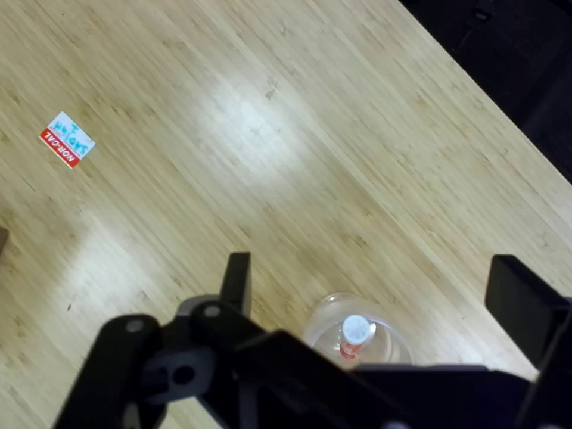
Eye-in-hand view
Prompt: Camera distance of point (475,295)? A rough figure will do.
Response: around 44 centimetres

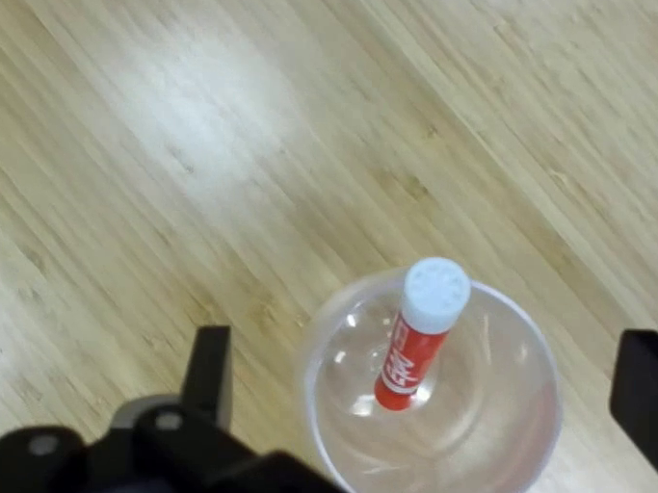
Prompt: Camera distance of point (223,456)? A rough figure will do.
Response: around 10 centimetres

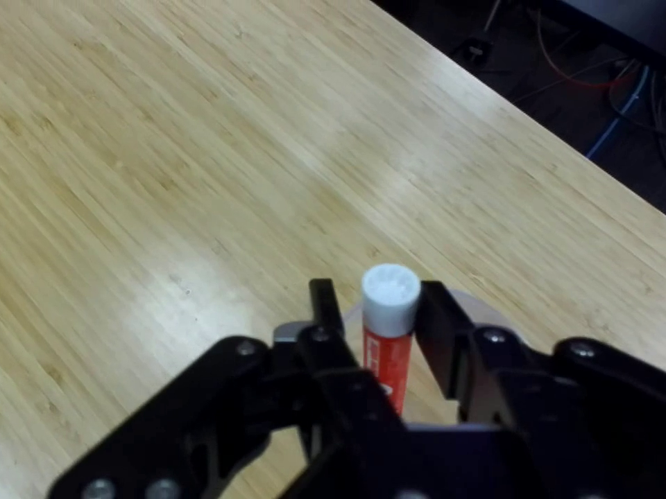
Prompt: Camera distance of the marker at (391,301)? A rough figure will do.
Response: around 15 centimetres

